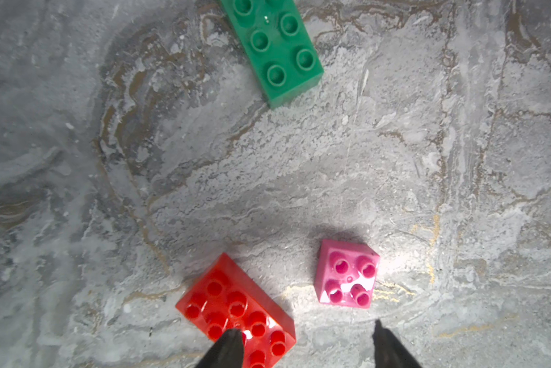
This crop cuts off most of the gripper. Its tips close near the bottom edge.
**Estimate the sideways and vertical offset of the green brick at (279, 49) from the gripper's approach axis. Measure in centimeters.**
1.5 centimeters to the left; 9.8 centimeters up

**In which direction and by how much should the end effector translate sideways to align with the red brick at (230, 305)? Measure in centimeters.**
4.2 centimeters to the left

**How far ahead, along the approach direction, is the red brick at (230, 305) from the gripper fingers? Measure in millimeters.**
31 millimeters

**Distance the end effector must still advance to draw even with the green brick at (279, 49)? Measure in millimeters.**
79 millimeters

